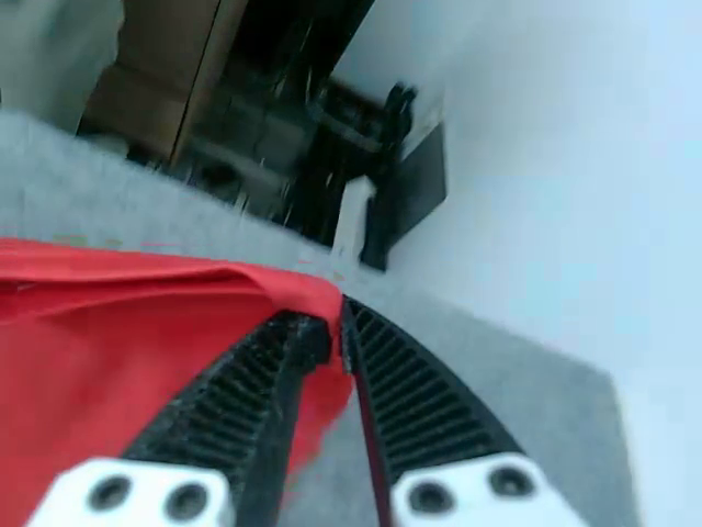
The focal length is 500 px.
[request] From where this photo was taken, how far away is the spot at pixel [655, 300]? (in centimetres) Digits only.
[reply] 58.3
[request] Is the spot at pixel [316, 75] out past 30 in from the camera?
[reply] yes
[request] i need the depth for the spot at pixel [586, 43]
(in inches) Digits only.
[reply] 34.4
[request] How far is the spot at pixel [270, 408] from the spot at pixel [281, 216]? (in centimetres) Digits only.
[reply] 143.1
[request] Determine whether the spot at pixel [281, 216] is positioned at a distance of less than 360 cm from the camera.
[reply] yes
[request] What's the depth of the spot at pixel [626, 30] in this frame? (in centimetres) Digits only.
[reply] 78.2
